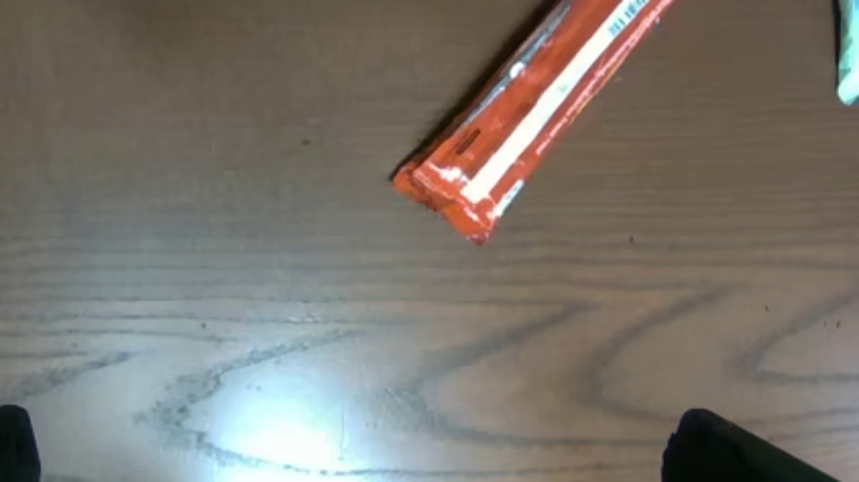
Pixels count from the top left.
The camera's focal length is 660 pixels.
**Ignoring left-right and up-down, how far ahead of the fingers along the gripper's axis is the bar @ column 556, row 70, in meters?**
0.222

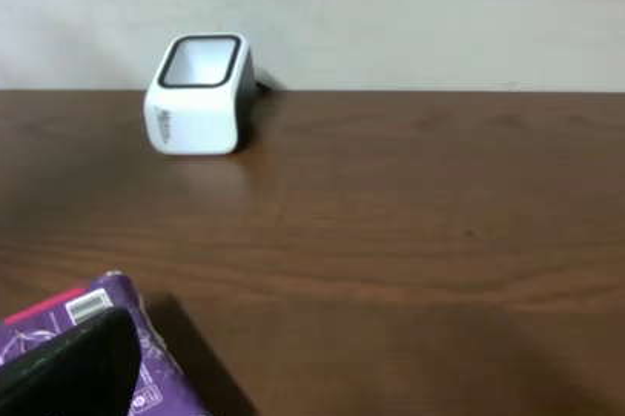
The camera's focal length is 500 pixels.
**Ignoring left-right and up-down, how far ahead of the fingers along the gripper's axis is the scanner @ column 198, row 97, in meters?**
0.371

